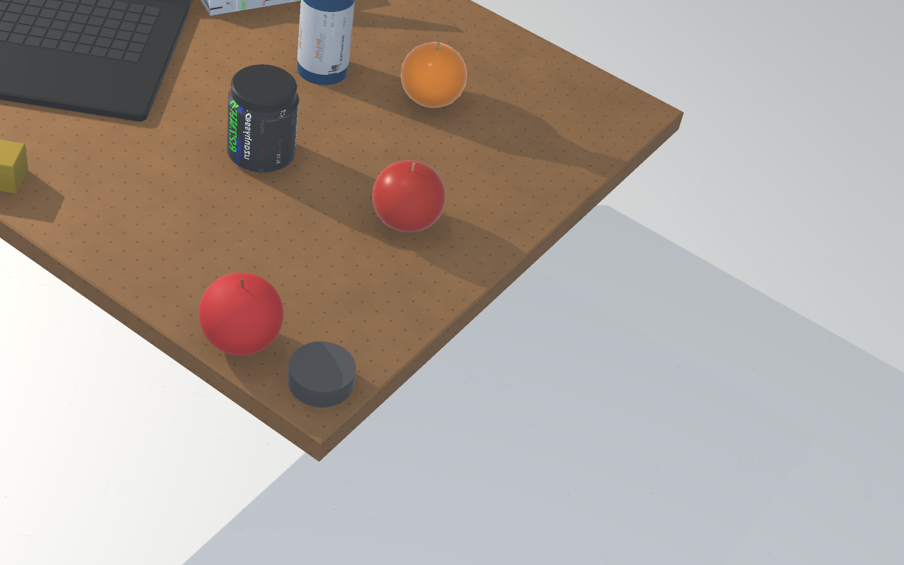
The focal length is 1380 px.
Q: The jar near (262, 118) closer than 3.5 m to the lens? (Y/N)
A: Y
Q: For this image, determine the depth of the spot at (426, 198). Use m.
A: 1.41
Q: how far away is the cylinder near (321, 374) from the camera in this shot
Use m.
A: 1.28
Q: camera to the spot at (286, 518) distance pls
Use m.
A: 2.05
